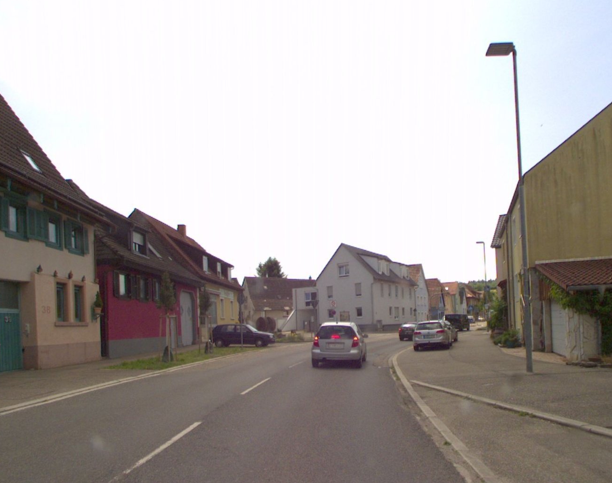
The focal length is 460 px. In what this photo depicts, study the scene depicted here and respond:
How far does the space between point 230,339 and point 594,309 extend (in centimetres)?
1963

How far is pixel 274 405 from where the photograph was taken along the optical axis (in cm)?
816

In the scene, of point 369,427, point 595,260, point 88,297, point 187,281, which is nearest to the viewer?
point 369,427

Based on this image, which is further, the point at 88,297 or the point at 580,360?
the point at 88,297

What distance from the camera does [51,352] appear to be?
15.7 metres

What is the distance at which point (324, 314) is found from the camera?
60152 millimetres

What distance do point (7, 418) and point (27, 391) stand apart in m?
2.76

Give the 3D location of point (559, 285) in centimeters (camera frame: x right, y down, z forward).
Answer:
(758, 133, 1364)

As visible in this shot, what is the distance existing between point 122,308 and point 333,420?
56.1 ft

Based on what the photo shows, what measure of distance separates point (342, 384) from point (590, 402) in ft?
18.0

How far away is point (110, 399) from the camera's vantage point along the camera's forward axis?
29.7ft

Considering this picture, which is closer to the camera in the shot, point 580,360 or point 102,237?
point 580,360

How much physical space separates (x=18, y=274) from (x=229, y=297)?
90.5ft

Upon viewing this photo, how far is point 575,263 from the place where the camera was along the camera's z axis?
1643 centimetres

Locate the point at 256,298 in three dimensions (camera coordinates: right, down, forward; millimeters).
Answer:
(-8542, 9947, 77751)

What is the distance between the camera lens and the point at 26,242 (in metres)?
15.6

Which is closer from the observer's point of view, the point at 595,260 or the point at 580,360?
the point at 580,360

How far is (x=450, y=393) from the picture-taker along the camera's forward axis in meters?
9.13

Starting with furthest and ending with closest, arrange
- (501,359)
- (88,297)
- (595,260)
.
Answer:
(88,297) > (595,260) > (501,359)

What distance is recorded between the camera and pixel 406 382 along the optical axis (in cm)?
1111

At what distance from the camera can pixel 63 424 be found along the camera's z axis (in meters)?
6.74

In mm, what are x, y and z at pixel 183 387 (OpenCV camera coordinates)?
(-2965, 3492, 10611)

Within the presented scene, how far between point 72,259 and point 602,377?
1802 centimetres
